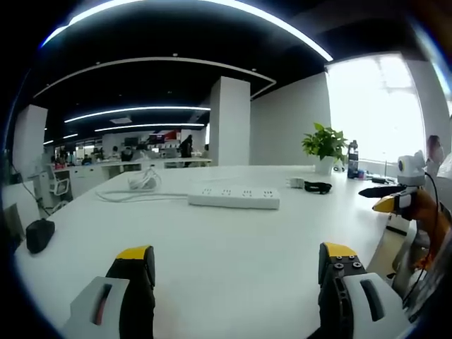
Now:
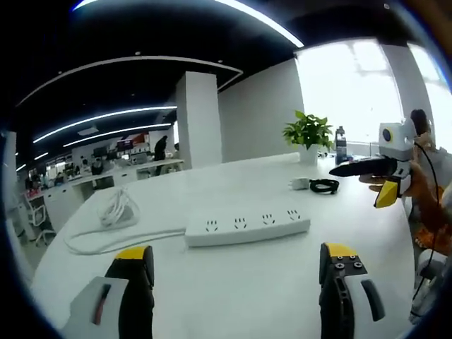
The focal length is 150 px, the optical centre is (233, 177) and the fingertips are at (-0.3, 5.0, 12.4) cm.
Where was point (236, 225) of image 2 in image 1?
[223, 193]
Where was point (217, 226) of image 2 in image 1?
[210, 192]
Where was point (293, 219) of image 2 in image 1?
[265, 196]
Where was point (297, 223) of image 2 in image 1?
[268, 199]
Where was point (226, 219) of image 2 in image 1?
[218, 189]
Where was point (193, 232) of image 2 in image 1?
[193, 193]
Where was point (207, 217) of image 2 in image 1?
[205, 187]
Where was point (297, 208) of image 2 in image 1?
[273, 191]
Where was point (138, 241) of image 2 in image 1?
[154, 198]
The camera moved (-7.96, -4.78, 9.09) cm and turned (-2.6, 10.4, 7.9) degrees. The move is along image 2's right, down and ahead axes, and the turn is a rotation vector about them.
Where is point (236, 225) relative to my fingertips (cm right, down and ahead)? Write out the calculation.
Same point in image 1: (223, 193)
Lens distortion: small
Without the rotation = (223, 193) rotated by (2.6, -10.4, -7.9) degrees = (197, 190)
Disparity in x = 197 − 236 = -39 px
Pixels from centre = 197 − 233 = -36 px
Depth = (focal length × move right − pixels from centre × move ahead) ÷ disparity = (150 × (-7.96) − (-36) × 9.09) ÷ (-39) = (-1194 − (-327.24)) ÷ (-39) = -866.76 ÷ (-39) = 22.2 cm
Right of the camera ≈ 0.6 cm
Down from the camera ≈ 7.3 cm
Offset = (right, down, depth) − fingertips = (0.6, 7.3, 22.2) − (-0.3, 5.0, 12.4) = (0.9, 2.3, 9.8) cm
Between the fingers? no
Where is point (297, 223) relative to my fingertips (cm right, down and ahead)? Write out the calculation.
Same point in image 1: (268, 199)
Lens distortion: too large to triangulate
Estimated depth ≈ 21.2 cm
Right of the camera ≈ 10.1 cm
Down from the camera ≈ 7.1 cm
Offset = (right, down, depth) − fingertips = (10.1, 7.1, 21.2) − (-0.3, 5.0, 12.4) = (10.4, 2.1, 8.8) cm
Between the fingers? no
